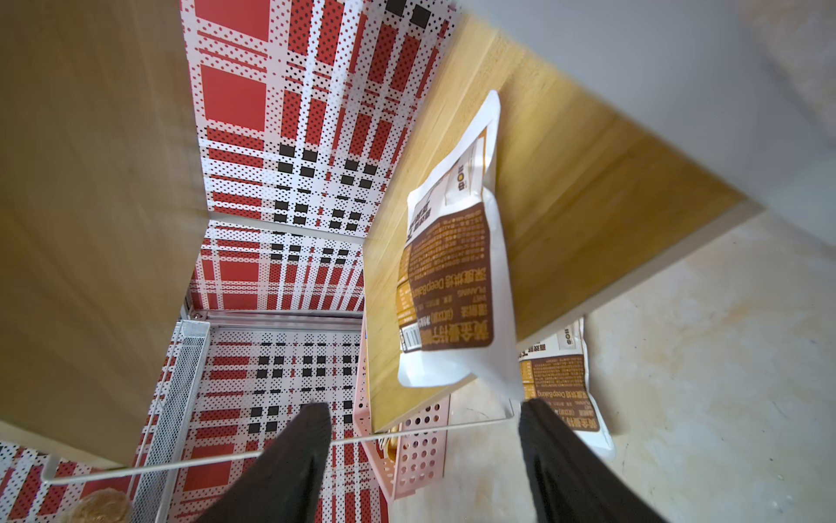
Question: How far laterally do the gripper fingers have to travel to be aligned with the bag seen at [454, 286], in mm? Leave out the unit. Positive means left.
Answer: -13

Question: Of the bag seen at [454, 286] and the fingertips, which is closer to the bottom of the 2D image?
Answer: The fingertips

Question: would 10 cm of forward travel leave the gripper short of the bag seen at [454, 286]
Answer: No

